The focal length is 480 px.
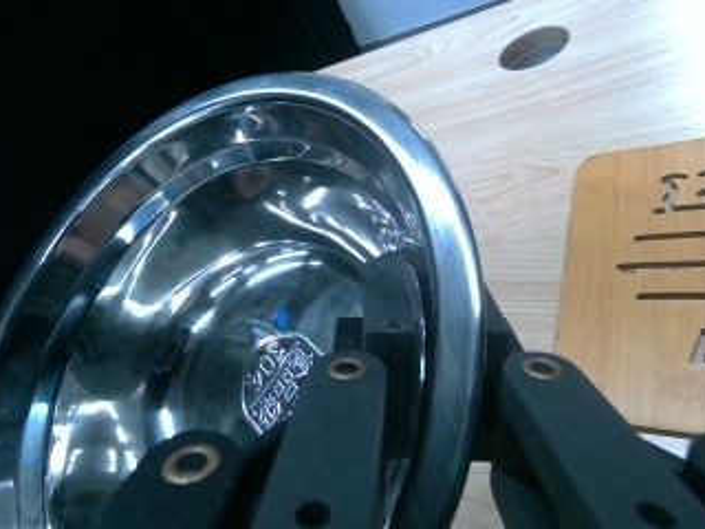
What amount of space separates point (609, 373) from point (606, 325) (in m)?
0.021

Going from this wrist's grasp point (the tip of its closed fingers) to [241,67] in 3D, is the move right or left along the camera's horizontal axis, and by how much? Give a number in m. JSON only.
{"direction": "left", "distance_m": 0.361}

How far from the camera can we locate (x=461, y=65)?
376 millimetres

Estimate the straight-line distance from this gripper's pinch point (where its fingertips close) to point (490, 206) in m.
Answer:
0.171

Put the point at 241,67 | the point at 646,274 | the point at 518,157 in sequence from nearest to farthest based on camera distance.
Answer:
the point at 646,274
the point at 518,157
the point at 241,67

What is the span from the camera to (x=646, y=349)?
174 millimetres

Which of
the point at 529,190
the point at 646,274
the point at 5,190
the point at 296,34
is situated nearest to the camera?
the point at 646,274

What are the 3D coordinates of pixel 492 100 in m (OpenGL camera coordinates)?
(0.097, 0.114, -0.326)

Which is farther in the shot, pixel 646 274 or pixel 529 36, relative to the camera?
pixel 529 36

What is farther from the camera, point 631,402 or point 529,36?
point 529,36

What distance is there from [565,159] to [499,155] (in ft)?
0.138

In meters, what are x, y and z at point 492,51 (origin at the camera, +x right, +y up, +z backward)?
(0.109, 0.165, -0.365)

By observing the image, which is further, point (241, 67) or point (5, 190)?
point (241, 67)

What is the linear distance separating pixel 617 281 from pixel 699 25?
184mm

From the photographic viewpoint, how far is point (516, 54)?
353mm

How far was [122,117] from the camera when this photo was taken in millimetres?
1205

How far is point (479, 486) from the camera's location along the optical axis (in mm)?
180

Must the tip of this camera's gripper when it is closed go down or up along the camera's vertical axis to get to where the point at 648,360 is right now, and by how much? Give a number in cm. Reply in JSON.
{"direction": "down", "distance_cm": 2.9}

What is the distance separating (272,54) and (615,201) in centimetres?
157.3

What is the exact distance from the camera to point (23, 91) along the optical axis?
0.997 m

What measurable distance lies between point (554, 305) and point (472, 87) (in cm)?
20.4

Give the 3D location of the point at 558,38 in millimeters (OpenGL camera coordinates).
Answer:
(148, 162, -335)

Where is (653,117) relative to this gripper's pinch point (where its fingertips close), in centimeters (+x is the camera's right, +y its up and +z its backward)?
(14.3, 8.3, -13.0)

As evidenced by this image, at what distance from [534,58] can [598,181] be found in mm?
151

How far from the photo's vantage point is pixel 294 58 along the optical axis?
1.668 m

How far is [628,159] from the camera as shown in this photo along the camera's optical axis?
9.10 inches

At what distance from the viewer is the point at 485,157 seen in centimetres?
29.3
